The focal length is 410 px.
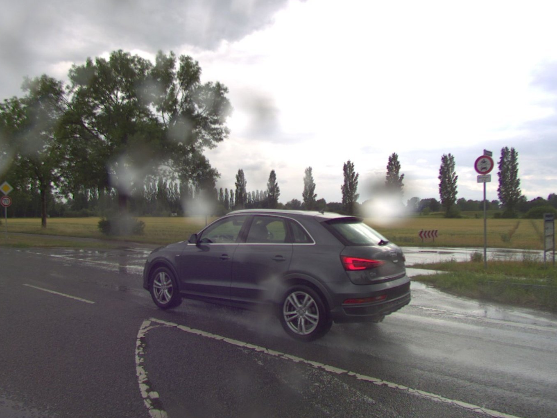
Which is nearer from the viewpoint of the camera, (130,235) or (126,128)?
(126,128)

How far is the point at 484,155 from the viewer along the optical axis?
13443 millimetres

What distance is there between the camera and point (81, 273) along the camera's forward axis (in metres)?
10.4

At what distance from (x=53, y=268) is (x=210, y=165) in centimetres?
1516

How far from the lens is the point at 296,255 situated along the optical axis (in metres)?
4.94

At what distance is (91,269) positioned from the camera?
11477 mm

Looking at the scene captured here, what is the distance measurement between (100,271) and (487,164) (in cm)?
1202

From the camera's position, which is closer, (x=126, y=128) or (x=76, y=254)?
(x=76, y=254)

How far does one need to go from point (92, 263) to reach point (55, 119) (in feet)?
54.5

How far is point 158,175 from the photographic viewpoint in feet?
113

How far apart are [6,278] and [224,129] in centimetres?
2320

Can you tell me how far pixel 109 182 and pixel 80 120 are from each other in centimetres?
451

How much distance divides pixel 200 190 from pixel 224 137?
21.8ft

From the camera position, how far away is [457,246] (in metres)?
4.08

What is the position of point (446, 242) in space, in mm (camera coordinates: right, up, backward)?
(1623, -321, -4184)

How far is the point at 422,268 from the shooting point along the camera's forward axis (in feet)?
13.4

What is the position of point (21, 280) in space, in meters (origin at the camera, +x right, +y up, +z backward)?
(-5.82, -1.57, -8.74)

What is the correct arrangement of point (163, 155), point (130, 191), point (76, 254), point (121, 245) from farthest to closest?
point (130, 191), point (163, 155), point (121, 245), point (76, 254)

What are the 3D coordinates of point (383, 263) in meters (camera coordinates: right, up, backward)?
(1.07, -0.55, -4.34)

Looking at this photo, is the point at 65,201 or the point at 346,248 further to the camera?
the point at 65,201

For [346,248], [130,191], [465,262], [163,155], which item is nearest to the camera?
[465,262]

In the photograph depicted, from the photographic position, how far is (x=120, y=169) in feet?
74.9

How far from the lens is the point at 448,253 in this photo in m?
4.01
